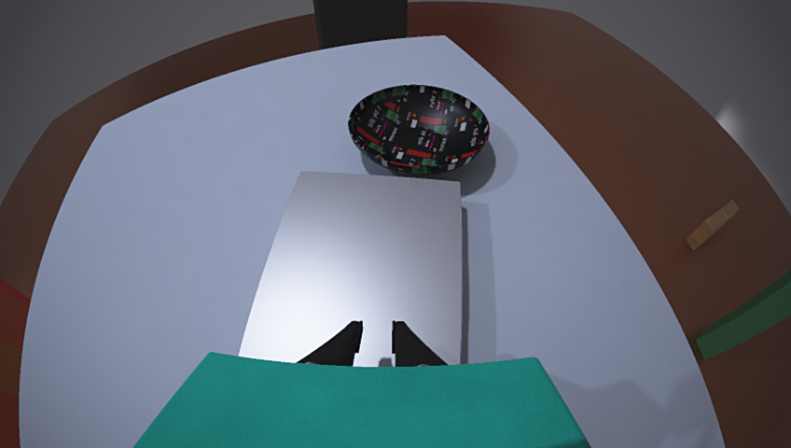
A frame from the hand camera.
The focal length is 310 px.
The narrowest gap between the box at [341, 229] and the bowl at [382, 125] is 6 mm.
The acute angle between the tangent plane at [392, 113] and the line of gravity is 57°.
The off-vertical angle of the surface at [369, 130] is 57°.
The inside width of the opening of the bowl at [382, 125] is 133 mm.
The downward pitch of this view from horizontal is 54°.
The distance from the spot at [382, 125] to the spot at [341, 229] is 151 mm.
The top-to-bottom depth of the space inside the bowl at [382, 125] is 33 mm.
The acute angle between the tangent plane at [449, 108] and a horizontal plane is 43°.
